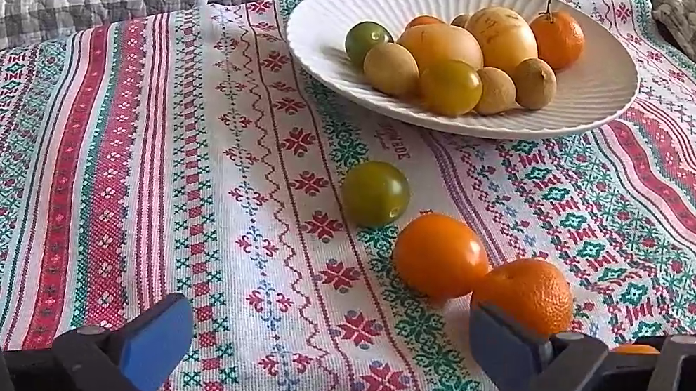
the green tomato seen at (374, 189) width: 2.9 cm.
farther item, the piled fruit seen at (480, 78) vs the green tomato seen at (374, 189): The piled fruit.
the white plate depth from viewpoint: 26.9 cm.
